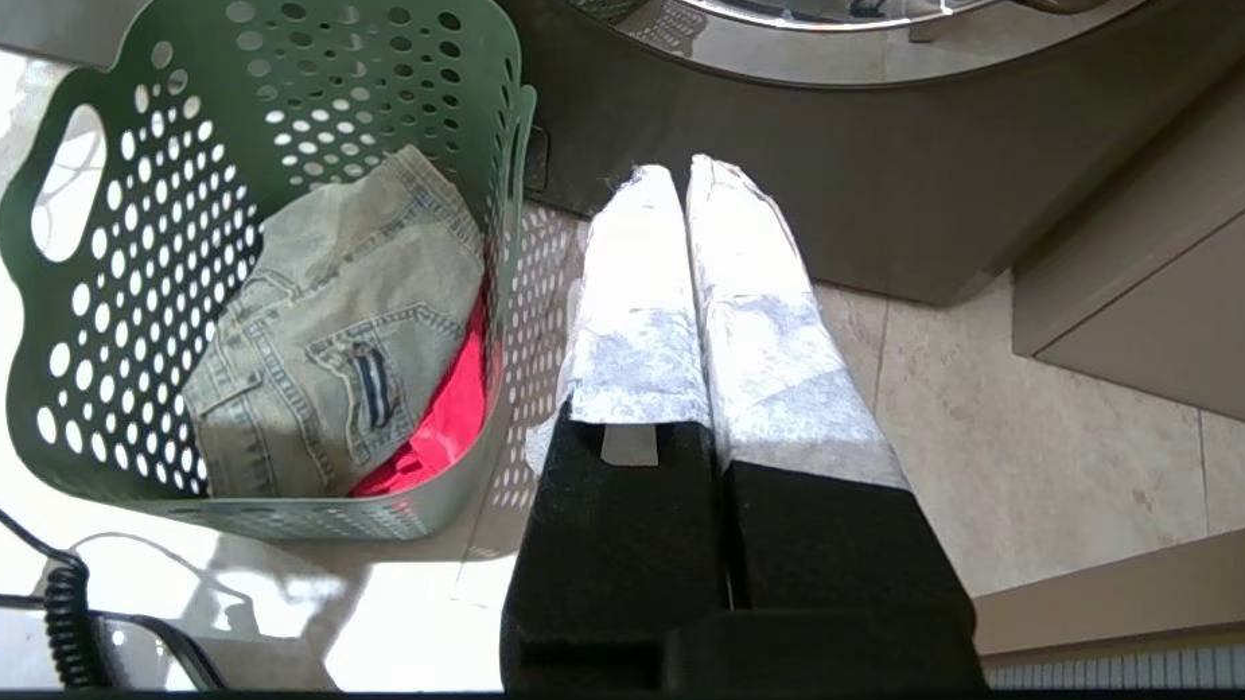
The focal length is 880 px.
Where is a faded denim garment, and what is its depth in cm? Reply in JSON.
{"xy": [311, 387], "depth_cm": 64.1}
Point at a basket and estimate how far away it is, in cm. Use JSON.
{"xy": [292, 70], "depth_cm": 71.1}
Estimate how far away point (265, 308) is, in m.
0.676
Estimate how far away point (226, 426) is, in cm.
62.0
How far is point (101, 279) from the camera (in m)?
0.557
